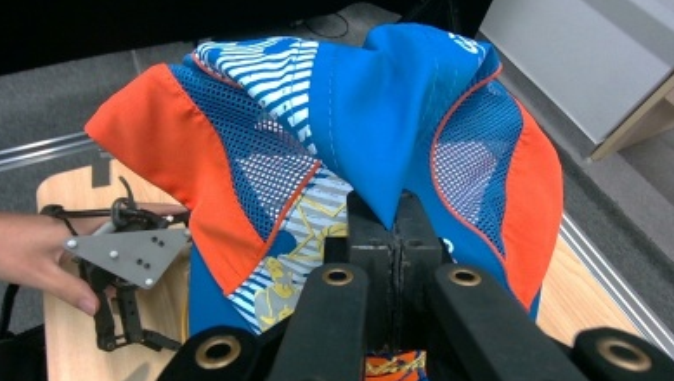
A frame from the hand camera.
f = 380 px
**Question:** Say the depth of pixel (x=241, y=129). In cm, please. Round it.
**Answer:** 13 cm

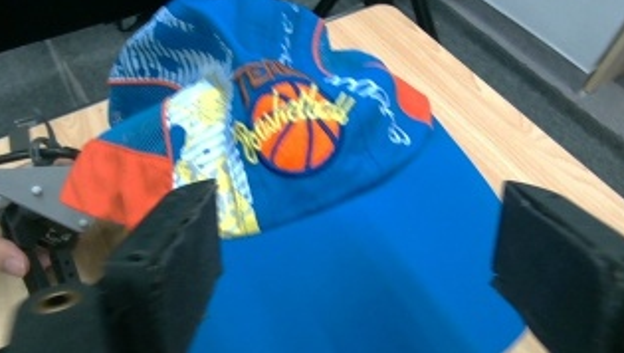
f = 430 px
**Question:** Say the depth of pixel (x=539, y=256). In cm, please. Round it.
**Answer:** 8 cm

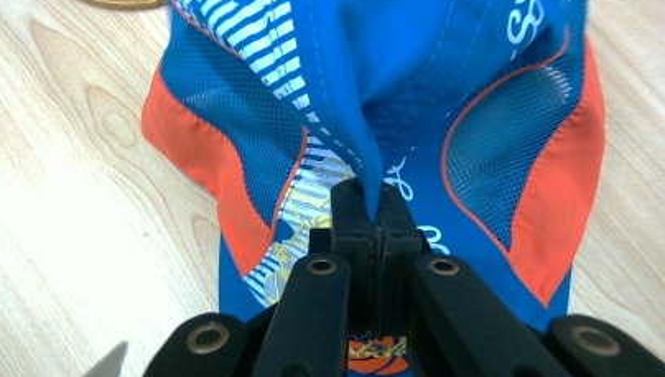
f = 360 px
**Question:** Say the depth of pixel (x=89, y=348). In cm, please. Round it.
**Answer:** 18 cm

